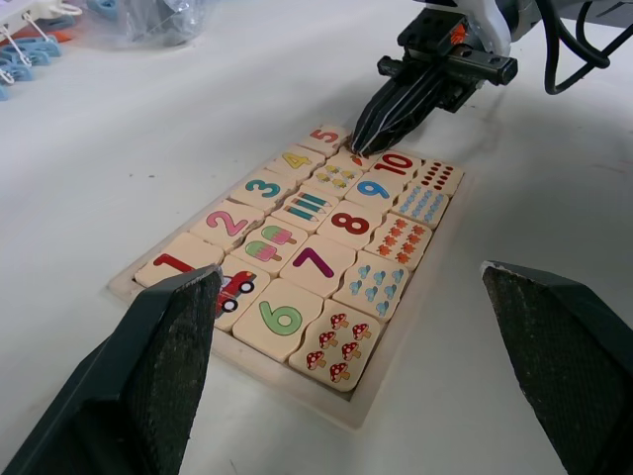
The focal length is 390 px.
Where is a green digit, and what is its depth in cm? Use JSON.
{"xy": [271, 317], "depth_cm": 16.8}
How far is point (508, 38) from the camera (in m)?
0.25
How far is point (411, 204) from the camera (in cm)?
23.4
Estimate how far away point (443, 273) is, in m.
0.20
